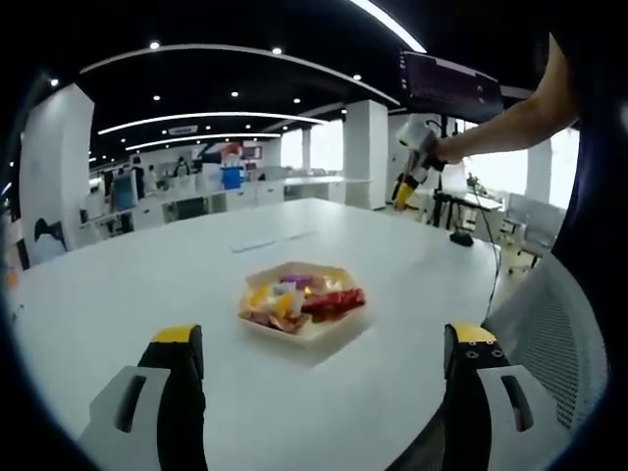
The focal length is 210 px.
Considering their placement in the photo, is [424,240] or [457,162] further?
[424,240]

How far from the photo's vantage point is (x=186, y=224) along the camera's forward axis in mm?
862

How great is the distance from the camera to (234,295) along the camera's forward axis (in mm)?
364

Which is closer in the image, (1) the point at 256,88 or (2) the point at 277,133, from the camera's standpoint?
(1) the point at 256,88

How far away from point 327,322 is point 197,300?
0.823ft

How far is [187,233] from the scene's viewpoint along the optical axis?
72.9cm

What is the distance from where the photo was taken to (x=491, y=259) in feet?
1.635

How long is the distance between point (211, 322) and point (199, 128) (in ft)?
21.913

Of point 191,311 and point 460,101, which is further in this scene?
point 460,101

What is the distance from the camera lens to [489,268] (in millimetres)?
449

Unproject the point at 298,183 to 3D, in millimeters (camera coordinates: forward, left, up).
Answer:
(3033, 353, 824)

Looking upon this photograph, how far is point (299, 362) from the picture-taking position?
232mm

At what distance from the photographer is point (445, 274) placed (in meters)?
0.440

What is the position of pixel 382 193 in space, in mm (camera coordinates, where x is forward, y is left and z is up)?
(4736, -1429, 1051)

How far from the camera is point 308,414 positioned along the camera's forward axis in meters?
0.159

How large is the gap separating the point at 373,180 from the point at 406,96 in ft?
12.641

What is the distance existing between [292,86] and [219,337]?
4.634 meters
